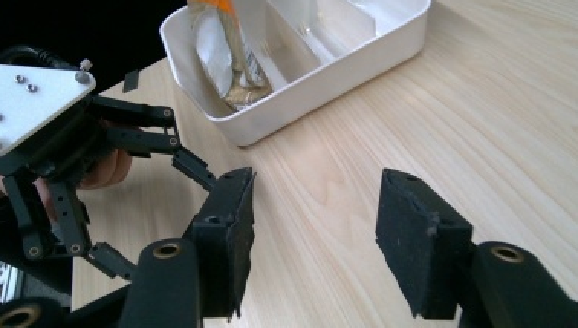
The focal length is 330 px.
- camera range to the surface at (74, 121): 216 mm
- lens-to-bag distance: 318 mm
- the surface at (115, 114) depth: 236 mm
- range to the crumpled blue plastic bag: Not in view
